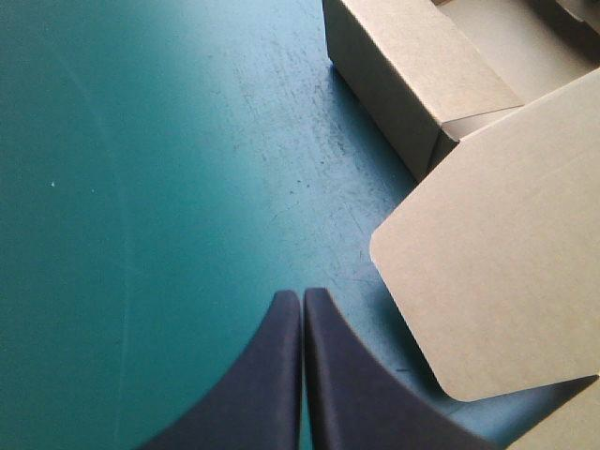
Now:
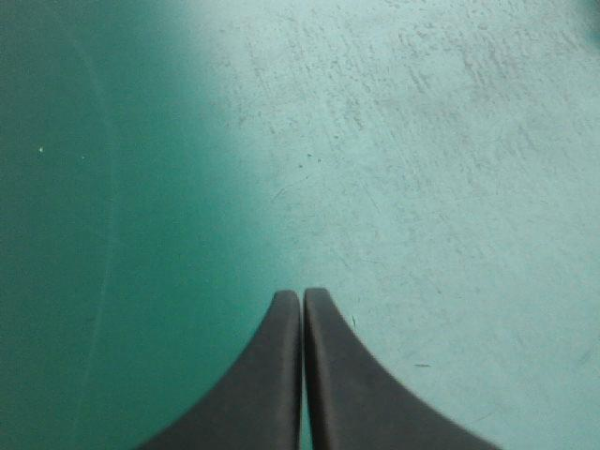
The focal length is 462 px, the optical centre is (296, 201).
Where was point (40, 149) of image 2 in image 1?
[52, 184]
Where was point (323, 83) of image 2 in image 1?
[308, 109]
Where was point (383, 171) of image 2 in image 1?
[365, 194]
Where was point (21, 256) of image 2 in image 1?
[48, 287]
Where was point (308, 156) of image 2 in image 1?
[298, 181]
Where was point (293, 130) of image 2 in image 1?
[283, 157]
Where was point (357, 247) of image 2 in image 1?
[344, 266]
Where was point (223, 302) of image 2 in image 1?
[231, 322]
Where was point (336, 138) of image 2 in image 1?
[322, 163]
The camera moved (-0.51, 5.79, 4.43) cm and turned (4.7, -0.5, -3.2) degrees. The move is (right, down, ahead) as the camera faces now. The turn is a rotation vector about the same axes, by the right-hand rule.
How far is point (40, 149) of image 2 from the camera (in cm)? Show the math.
Match in image 1: (52, 184)
Lens distortion: small
Without the rotation = (52, 184) rotated by (-4.7, 0.5, 3.2) degrees = (58, 208)
Shift in y = 208 - 149 = 59 px
Pixels from centre = 208 - 201 = 7 px
Depth = (focal length * move down - pixels from centre * move ahead) / shift = (462 * 5.79 - 7 * 4.43) / 59 = (2674.98 - 31.01) / 59 = 2643.97 / 59 = 44.8 cm
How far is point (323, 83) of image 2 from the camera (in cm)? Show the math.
Match in image 1: (308, 109)
Lens distortion: small
Without the rotation = (308, 109) rotated by (-4.7, 0.5, 3.2) degrees = (316, 149)
Shift in y = 149 - 83 = 66 px
Pixels from centre = 149 - 201 = -52 px
Depth = (focal length * move down - pixels from centre * move ahead) / shift = (462 * 5.79 - (-52) * 4.43) / 66 = (2674.98 - (-230.36)) / 66 = 2905.34 / 66 = 44.0 cm
